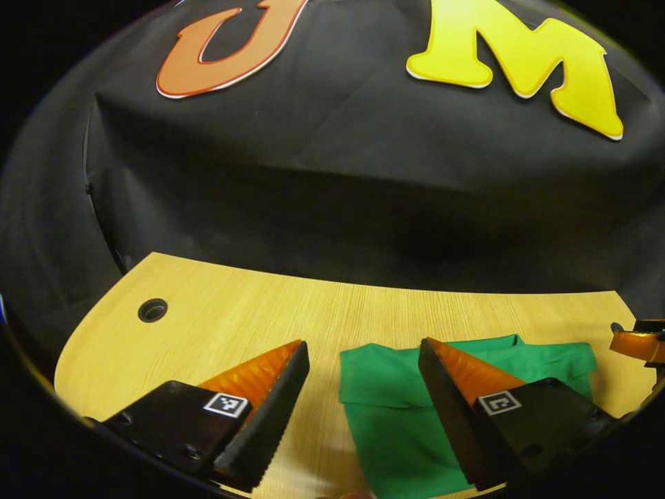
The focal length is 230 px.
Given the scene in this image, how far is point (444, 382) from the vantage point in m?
0.080

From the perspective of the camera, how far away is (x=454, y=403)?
0.061m

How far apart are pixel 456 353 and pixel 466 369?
1.8 cm

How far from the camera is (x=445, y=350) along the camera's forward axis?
10.5cm

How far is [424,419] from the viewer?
146 millimetres

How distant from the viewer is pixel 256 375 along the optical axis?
8.6 cm

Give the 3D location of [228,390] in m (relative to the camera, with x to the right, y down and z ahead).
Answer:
(-0.049, 0.067, 0.070)

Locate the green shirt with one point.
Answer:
(386, 388)

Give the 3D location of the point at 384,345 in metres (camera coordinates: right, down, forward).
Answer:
(0.056, 0.126, 0.229)

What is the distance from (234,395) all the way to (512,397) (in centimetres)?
11.2

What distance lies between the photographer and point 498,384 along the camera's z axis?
0.195ft

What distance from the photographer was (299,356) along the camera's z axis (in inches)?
4.50

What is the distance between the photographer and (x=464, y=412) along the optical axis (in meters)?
0.051

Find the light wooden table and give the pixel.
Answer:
(244, 326)
